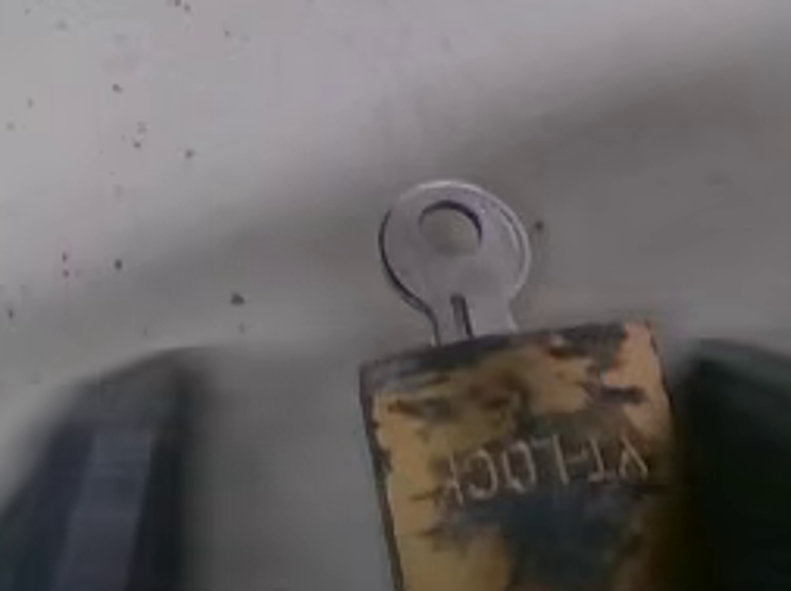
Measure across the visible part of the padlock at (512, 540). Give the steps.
Actual size ≈ 2.2 cm
Endpoints: (394, 564), (680, 508)
Apparent size = sqrt((680 - 394)^2 + (564 - 508)^2) = 291 px
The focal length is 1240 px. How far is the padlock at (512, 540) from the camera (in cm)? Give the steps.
Distance = focal length * actual size / apparent size = 1240 * 2.2 / 291 = 9.4 cm
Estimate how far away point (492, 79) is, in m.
0.115
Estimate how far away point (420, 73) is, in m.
0.115
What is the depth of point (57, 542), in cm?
8.1
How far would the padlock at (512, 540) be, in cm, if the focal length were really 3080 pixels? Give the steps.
Distance = focal length * actual size / apparent size = 3080 * 2.2 / 291 = 23.3 cm
